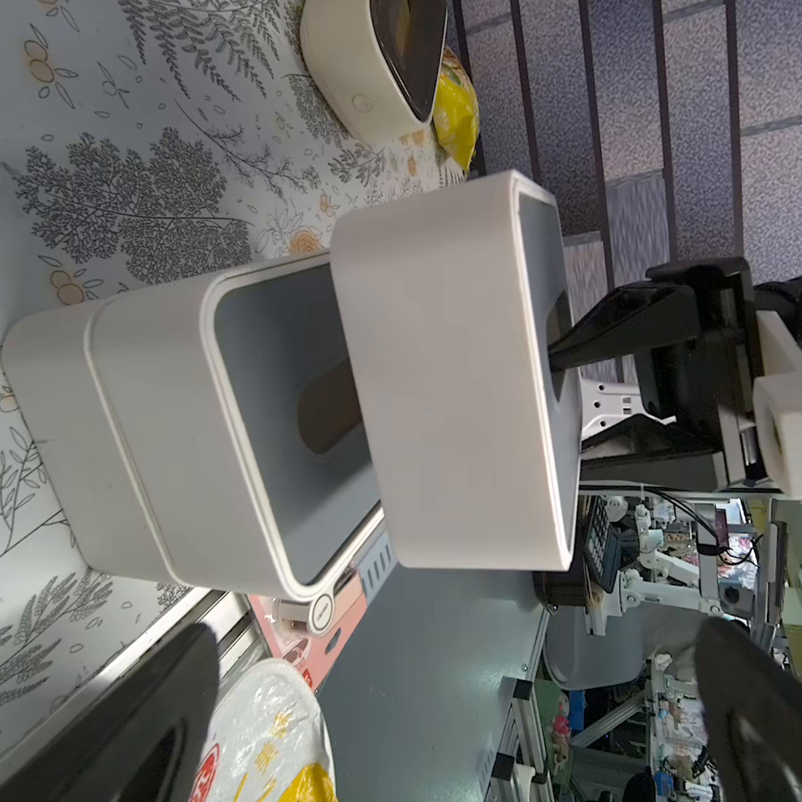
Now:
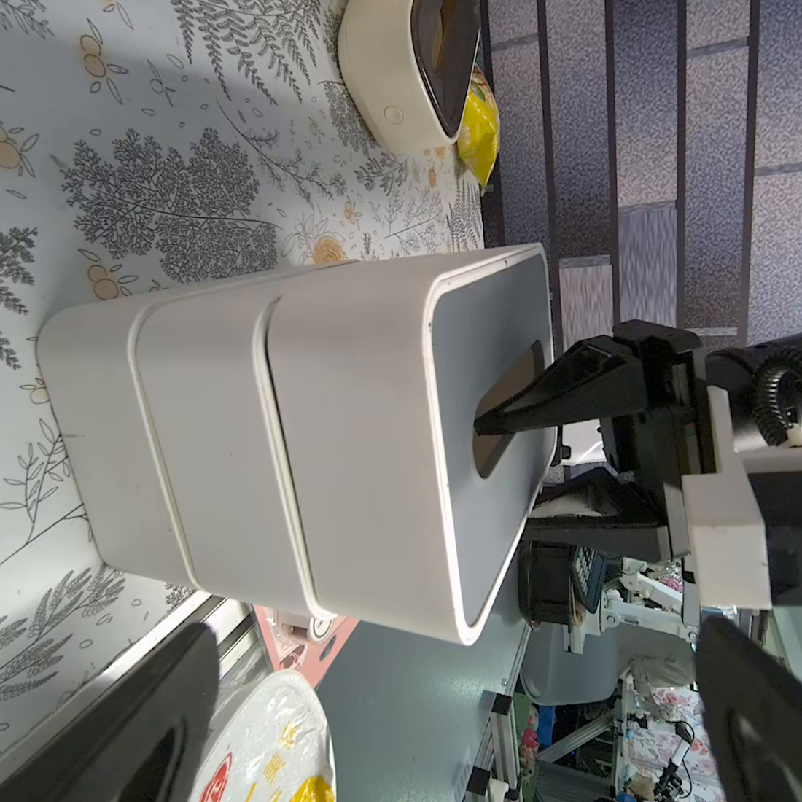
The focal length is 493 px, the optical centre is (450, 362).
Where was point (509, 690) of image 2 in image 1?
[531, 675]
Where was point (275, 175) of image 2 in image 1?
[243, 171]
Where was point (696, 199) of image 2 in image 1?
[683, 166]
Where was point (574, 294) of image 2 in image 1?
[567, 273]
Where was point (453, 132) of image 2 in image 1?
[424, 115]
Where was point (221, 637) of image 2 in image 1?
[220, 635]
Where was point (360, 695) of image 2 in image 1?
[372, 688]
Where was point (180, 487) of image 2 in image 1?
[150, 482]
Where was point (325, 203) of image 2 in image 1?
[299, 197]
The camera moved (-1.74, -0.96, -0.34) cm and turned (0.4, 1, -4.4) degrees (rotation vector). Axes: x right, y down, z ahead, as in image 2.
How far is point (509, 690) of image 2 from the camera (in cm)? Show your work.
In image 1: (531, 675)
Lens distortion: small, but non-square pixels can throw off triangulation
Depth ~ 84.0 cm
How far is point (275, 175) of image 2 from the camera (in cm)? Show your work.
In image 1: (243, 171)
Lens distortion: small, but non-square pixels can throw off triangulation
Depth ~ 33.5 cm
